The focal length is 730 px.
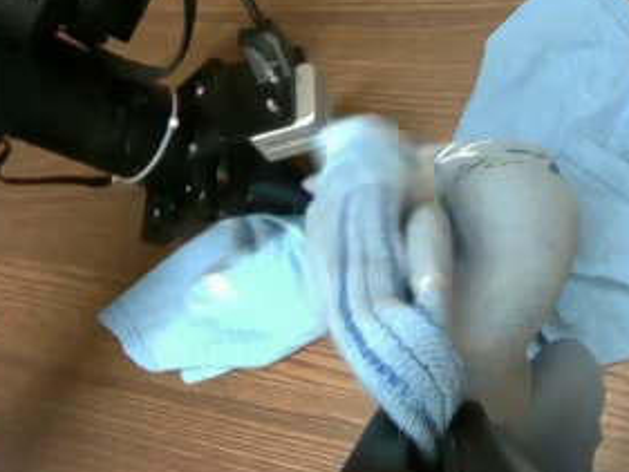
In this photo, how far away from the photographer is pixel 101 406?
0.574 m

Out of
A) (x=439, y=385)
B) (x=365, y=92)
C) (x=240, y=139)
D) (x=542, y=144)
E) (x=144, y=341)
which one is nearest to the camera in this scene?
(x=439, y=385)

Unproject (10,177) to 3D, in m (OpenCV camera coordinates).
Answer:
(-0.245, -0.050, 0.636)

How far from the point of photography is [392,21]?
513 mm

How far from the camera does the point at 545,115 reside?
0.452m

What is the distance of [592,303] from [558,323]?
24 millimetres

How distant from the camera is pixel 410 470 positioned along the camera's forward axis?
0.075 meters

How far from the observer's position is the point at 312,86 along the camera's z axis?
385 millimetres

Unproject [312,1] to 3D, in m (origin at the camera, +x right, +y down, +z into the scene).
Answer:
(-0.001, -0.177, 0.542)

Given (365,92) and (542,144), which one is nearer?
(542,144)

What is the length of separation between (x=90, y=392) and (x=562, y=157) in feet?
1.259

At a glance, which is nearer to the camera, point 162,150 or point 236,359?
point 162,150

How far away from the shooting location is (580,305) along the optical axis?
0.439 metres

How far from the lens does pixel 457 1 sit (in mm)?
494

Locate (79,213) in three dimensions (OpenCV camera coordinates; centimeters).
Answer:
(-18.0, -1.9, 60.3)

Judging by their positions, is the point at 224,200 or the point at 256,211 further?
the point at 256,211

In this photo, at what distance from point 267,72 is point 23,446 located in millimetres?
372

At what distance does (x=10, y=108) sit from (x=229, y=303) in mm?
219

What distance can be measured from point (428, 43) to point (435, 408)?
1.463 feet

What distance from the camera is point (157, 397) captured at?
21.87 inches

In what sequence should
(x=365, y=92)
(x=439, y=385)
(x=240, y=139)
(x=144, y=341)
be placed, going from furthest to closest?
(x=144, y=341), (x=365, y=92), (x=240, y=139), (x=439, y=385)

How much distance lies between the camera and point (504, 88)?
468 millimetres

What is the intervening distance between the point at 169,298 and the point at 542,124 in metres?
0.289
